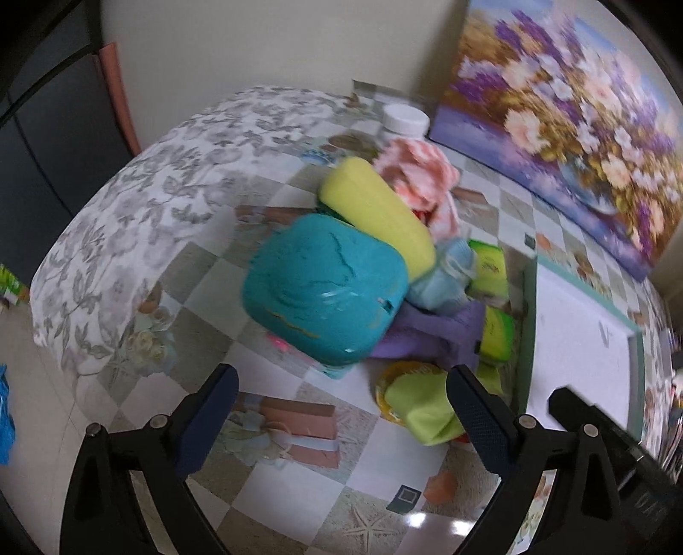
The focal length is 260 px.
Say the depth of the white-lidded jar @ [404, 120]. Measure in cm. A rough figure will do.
Close to 21 cm.
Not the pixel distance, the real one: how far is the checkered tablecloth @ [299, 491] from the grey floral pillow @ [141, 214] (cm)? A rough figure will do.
37 cm or so.
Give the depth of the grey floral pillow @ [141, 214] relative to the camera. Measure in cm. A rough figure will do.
Depth: 27 cm.
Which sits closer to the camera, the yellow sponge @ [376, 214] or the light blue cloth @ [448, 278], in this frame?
Looks like the yellow sponge.
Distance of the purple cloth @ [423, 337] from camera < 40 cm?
yes
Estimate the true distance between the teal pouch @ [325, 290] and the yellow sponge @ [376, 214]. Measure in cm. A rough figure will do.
6 cm or so.
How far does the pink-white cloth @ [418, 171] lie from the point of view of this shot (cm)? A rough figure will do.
Estimated at 21 cm.
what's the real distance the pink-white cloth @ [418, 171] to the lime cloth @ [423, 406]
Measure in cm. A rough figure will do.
Around 19 cm.
